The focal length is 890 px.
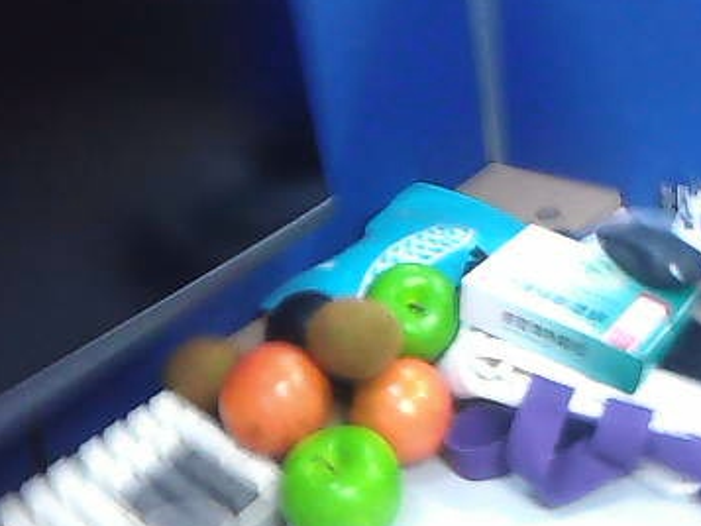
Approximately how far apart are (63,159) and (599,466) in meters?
0.389

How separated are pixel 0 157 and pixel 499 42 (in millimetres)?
606

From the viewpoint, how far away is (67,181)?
0.519 m

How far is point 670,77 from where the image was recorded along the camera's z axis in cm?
82.6

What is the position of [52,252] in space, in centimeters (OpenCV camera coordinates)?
(-16.3, -0.7, 52.4)

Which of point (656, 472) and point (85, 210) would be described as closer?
point (85, 210)

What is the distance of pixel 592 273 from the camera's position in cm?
66.0

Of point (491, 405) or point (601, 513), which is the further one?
point (491, 405)

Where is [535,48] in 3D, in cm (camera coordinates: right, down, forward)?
(19.6, -23.0, 92.5)

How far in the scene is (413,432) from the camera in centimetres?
64.2

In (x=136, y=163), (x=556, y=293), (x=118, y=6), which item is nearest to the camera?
(x=118, y=6)

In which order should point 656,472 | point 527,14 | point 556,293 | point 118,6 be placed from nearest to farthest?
point 118,6 → point 656,472 → point 556,293 → point 527,14

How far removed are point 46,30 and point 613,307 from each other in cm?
40.3

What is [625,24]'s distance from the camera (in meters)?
0.833

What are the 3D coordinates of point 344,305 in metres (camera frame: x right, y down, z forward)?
(-0.004, 0.030, 0.652)

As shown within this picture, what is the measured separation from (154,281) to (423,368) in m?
0.204

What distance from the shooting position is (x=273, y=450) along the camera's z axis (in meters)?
0.647

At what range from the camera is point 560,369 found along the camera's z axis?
2.071ft

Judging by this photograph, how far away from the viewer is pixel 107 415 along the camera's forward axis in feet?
2.409

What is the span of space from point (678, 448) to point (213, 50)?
395 mm

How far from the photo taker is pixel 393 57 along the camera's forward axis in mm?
873

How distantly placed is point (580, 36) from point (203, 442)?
1.751 ft

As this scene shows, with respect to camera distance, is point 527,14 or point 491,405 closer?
point 491,405
